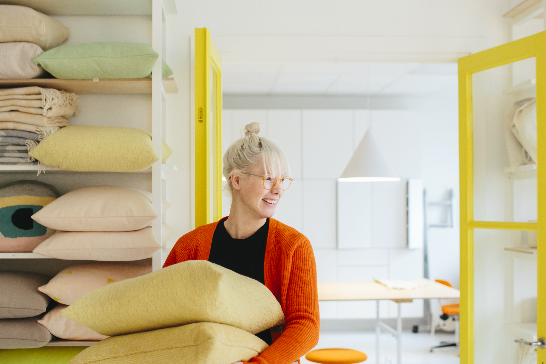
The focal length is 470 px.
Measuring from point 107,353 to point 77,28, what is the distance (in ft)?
5.27

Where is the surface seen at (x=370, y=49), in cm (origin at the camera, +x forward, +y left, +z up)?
(228, -45, 62)

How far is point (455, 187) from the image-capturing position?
6102 millimetres

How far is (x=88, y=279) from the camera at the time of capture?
1.75m

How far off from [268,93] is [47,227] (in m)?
4.38

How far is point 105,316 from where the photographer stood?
107cm

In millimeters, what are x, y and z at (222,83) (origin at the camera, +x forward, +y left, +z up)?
(3751, 404, 776)

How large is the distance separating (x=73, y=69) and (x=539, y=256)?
1.93 metres

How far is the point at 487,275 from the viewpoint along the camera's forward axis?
2.26 m

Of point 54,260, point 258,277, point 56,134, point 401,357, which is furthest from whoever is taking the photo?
point 401,357

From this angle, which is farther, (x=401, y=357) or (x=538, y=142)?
(x=401, y=357)

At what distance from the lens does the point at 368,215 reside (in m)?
5.47

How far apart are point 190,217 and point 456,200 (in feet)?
15.8

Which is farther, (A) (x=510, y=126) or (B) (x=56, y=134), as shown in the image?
(A) (x=510, y=126)

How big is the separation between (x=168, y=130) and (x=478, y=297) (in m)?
1.65

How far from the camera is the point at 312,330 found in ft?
3.86

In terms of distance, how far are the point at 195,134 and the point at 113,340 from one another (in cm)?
84

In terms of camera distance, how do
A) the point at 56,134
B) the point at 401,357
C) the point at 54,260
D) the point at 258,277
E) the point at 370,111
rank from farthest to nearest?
the point at 370,111
the point at 401,357
the point at 54,260
the point at 56,134
the point at 258,277

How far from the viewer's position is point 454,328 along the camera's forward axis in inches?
212

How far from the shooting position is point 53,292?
1.71 m

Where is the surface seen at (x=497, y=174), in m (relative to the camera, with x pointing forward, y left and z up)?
(2.27, -1.05, 0.03)

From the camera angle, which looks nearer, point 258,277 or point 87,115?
point 258,277

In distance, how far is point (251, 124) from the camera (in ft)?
4.85
